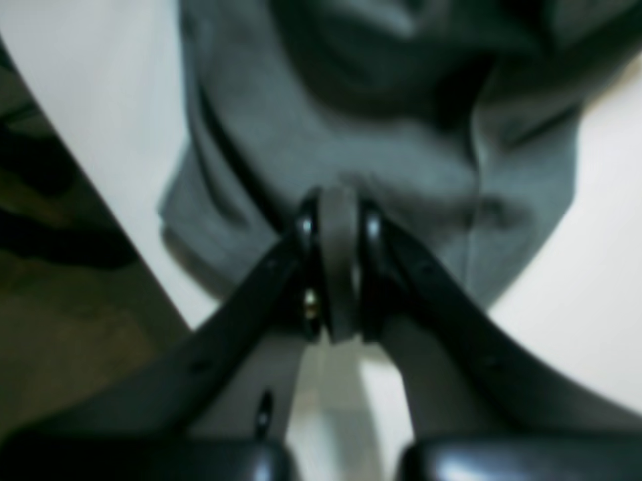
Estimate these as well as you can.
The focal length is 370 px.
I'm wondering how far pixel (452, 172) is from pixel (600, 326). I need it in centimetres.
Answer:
It's about 7.5 centimetres.
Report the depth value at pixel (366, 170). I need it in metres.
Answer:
Pixel (366, 170) sits about 0.135 metres away.
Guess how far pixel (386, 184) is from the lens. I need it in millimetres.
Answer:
Approximately 130 millimetres.
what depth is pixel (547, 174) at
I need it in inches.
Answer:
About 5.0 inches from the camera.
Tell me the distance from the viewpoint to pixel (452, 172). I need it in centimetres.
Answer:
12.8 centimetres or so.
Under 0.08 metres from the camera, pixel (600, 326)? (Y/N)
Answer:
N.
